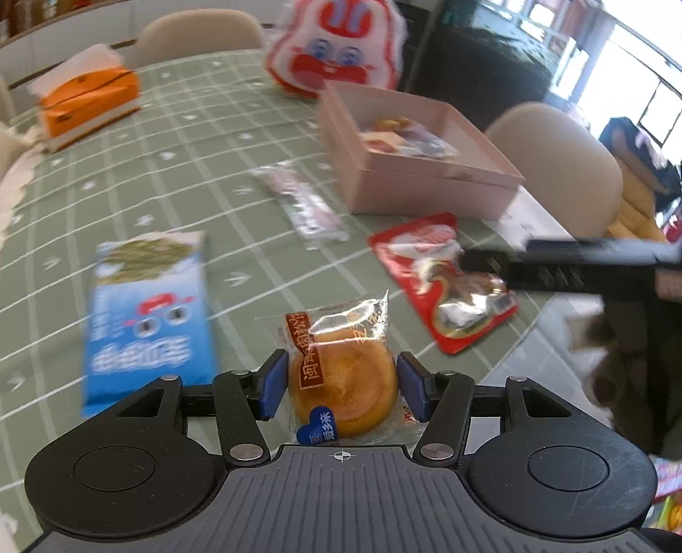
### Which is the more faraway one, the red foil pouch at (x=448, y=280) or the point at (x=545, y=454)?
The red foil pouch at (x=448, y=280)

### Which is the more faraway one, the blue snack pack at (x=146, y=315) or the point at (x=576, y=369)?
The point at (x=576, y=369)

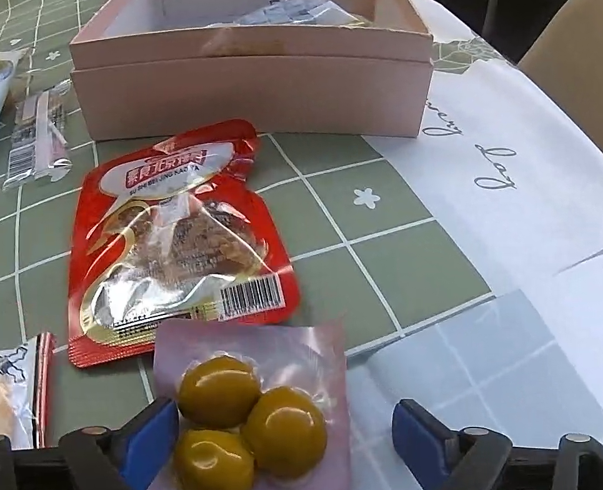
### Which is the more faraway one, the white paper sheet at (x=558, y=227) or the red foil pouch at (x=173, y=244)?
The white paper sheet

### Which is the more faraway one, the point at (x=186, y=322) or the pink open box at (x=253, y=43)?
The pink open box at (x=253, y=43)

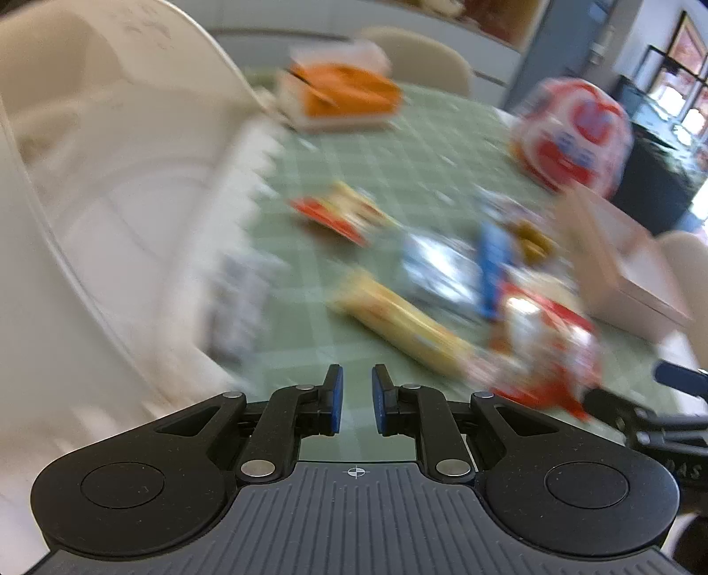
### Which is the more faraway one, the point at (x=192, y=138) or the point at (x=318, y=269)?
The point at (x=192, y=138)

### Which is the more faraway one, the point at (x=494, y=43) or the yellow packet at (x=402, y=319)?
The point at (x=494, y=43)

